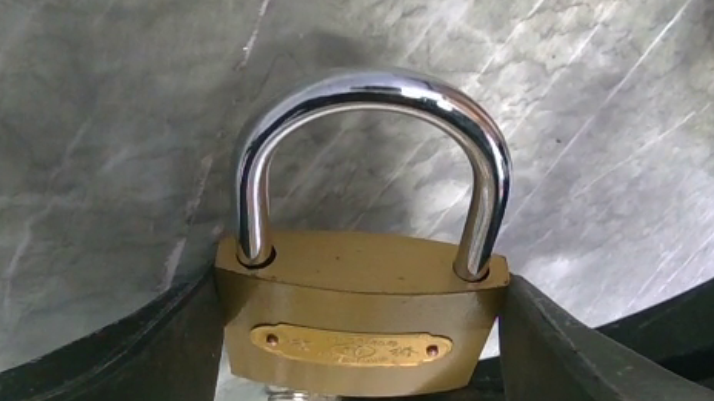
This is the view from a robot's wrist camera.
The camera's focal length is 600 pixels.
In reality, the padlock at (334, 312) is 56 mm wide.
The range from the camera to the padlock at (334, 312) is 136 mm.
